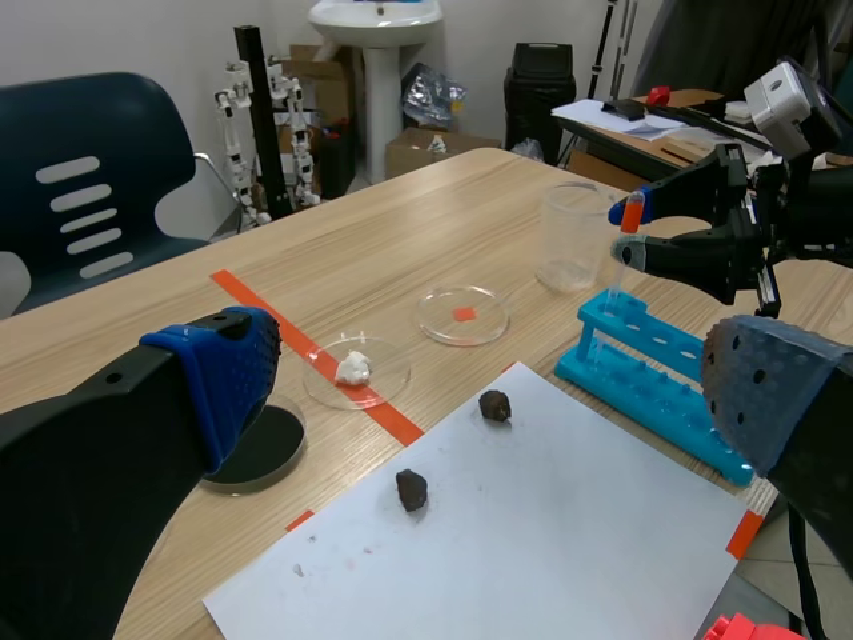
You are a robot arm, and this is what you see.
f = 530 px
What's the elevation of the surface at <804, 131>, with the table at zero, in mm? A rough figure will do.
224 mm
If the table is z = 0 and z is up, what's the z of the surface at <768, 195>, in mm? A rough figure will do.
177 mm
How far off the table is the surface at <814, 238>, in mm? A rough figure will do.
160 mm
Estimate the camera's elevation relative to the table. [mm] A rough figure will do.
306 mm
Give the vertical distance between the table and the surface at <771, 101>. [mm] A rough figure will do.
237 mm
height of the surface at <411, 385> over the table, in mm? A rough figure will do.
0 mm
